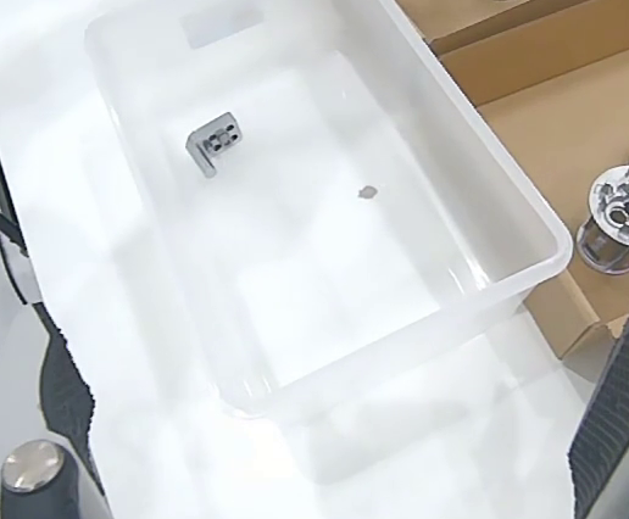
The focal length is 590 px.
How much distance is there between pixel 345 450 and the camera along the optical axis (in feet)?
1.155

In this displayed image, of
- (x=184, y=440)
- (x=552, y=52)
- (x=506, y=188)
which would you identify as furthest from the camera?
(x=552, y=52)

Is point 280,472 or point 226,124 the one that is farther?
point 226,124

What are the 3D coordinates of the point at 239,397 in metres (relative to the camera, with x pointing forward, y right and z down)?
(0.287, -0.036, 0.069)

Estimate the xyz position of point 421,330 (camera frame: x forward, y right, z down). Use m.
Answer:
(0.282, 0.050, 0.038)

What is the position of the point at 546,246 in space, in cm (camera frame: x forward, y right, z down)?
(30.1, 12.2, -0.3)

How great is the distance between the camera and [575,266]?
0.386 meters

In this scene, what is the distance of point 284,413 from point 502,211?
0.166m

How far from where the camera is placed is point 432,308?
0.378m

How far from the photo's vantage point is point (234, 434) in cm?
36.6

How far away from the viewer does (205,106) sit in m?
0.479

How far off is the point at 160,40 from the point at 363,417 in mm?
313

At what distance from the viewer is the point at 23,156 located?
48.7cm

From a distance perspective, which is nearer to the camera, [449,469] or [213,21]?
[449,469]

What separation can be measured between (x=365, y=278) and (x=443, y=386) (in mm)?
87

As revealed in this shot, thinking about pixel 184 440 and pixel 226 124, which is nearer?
pixel 184 440

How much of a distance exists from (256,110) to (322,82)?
58 mm

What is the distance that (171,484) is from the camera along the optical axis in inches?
14.08

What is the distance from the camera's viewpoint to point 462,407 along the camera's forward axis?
1.149ft

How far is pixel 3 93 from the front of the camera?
52.6cm

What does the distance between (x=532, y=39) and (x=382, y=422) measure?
295mm

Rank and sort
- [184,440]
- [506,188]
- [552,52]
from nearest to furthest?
1. [506,188]
2. [184,440]
3. [552,52]

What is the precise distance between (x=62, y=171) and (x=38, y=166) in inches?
0.89
